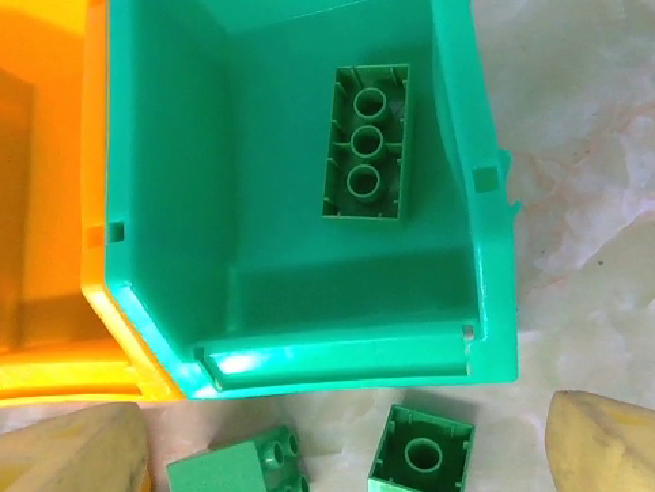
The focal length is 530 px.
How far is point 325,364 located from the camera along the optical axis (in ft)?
0.60

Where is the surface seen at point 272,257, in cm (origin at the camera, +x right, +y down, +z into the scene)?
(-2.4, 0.5, 23.5)

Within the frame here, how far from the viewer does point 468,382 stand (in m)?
0.18

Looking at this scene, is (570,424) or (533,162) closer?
(570,424)

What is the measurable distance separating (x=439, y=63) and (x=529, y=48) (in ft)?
0.28

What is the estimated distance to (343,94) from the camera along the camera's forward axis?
21.5 cm

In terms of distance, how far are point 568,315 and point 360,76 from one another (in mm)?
124

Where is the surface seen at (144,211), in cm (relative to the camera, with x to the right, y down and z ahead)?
(-6.1, -1.2, 17.8)

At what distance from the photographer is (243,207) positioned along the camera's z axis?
243 millimetres

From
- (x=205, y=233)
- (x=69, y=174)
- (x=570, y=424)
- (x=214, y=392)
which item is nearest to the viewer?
(x=570, y=424)

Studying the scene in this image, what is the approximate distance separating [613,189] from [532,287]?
4.9 cm

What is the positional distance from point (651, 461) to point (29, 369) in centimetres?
21.9

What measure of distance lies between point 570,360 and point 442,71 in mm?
119

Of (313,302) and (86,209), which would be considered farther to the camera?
(313,302)

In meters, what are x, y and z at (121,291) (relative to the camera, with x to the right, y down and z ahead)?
(-0.065, 0.014, 0.168)

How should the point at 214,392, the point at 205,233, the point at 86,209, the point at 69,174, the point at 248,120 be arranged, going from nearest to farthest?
the point at 86,209 < the point at 214,392 < the point at 205,233 < the point at 248,120 < the point at 69,174

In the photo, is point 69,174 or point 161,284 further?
point 69,174

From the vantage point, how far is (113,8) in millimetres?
183

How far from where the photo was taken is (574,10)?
21.3 cm

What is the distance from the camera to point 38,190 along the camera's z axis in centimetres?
27.9

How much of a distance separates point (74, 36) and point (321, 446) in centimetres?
22.1

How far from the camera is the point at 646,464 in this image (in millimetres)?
66

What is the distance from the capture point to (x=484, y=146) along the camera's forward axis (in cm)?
14.1
